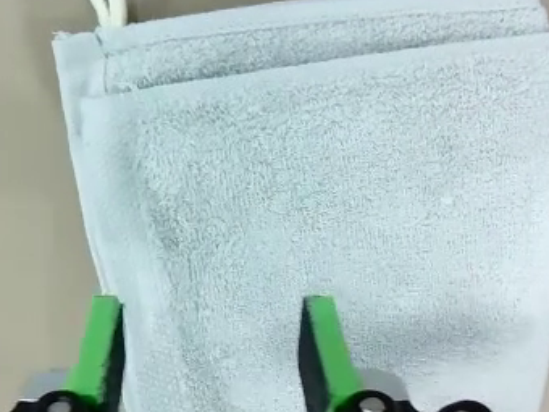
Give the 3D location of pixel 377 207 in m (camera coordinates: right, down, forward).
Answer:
(0.036, 0.001, 0.202)

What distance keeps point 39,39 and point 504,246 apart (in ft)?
0.610

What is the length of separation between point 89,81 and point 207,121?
0.041m

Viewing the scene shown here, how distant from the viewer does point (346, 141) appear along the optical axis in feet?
0.638

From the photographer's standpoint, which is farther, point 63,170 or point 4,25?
point 63,170

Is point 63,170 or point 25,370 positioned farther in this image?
point 25,370

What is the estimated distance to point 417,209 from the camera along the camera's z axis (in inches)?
8.00

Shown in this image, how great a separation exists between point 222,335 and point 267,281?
0.026 metres

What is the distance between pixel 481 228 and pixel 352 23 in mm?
87

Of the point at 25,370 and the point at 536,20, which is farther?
the point at 25,370

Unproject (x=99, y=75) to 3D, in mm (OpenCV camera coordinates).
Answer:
(-57, -43, 181)

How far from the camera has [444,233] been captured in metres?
0.207

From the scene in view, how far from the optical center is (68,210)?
21.2 centimetres

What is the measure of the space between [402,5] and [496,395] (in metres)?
0.159

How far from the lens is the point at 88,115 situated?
18.2 cm

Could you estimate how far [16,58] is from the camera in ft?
0.626

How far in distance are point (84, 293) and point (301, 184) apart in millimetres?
98

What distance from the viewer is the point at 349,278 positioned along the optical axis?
20.8 centimetres

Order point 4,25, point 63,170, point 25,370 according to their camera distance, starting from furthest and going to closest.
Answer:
point 25,370, point 63,170, point 4,25

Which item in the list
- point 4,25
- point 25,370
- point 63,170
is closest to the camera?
point 4,25

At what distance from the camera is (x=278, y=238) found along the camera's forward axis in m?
0.201

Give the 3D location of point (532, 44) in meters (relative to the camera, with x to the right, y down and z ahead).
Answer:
(0.093, -0.055, 0.189)

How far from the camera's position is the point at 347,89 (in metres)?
0.190
